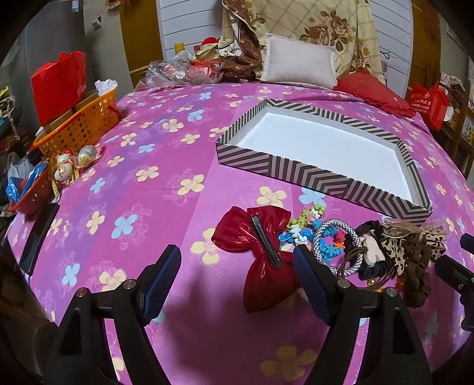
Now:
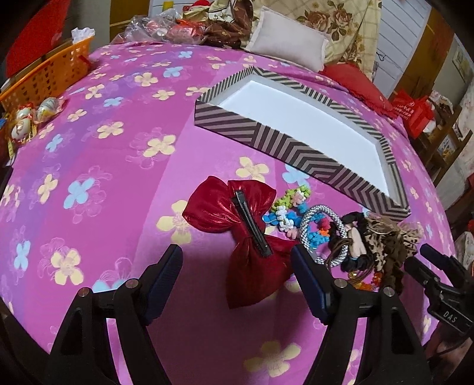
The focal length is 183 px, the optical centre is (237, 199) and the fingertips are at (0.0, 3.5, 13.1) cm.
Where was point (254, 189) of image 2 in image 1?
[269, 212]
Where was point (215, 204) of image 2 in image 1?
[237, 229]
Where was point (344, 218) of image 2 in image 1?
[359, 228]
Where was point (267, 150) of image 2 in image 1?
[283, 178]
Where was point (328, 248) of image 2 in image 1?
[345, 258]
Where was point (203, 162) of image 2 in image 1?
[227, 195]
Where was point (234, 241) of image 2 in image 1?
[255, 259]
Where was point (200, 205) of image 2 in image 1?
[225, 231]
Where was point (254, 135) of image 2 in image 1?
[269, 166]
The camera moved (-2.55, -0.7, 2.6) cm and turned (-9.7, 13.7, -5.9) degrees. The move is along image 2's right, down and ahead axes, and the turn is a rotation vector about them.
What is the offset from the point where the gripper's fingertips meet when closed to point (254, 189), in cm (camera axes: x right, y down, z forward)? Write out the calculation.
Match in image 1: (269, 212)
Lens distortion: small
Corrected for the turn = (269, 212) rotated by (9.7, -13.7, 5.9) degrees = (225, 182)
Shift in x = 225 - 254 = -29 px
Pixels from centre = 225 - 237 = -12 px
Depth = (focal length * move right - pixels from centre * move ahead) / shift = (183 * (-2.55) - (-12) * 2.6) / (-29) = (-466.65 - (-31.2)) / (-29) = -435.45 / (-29) = 15.0 cm
Right of the camera = (x - centre x) * depth / focal length = (254 - 237) * 15.0 / 183 = 1.4 cm
Down from the camera = (y - centre y) * depth / focal length = (189 - 199) * 15.0 / 183 = -0.8 cm
From the fingertips = (right, down, depth) - fingertips = (1.4, -0.8, 15.0) - (0.0, 3.5, 13.1) = (1.4, -4.3, 1.9) cm
Would closing now pinch that exact spot? no
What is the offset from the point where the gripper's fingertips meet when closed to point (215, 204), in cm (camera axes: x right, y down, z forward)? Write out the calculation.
Match in image 1: (237, 229)
Lens distortion: small
Corrected for the turn = (237, 229) rotated by (9.7, -13.7, 5.9) degrees = (191, 196)
Shift in x = 191 - 215 = -24 px
Pixels from centre = 191 - 237 = -46 px
Depth = (focal length * move right - pixels from centre * move ahead) / shift = (183 * (-2.55) - (-46) * 2.6) / (-24) = (-466.65 - (-119.6)) / (-24) = -347.05 / (-24) = 14.5 cm
Right of the camera = (x - centre x) * depth / focal length = (215 - 237) * 14.5 / 183 = -1.7 cm
Down from the camera = (y - centre y) * depth / focal length = (204 - 199) * 14.5 / 183 = 0.4 cm
From the fingertips = (right, down, depth) - fingertips = (-1.7, 0.4, 14.5) - (0.0, 3.5, 13.1) = (-1.7, -3.1, 1.4) cm
Would closing now pinch that exact spot? no
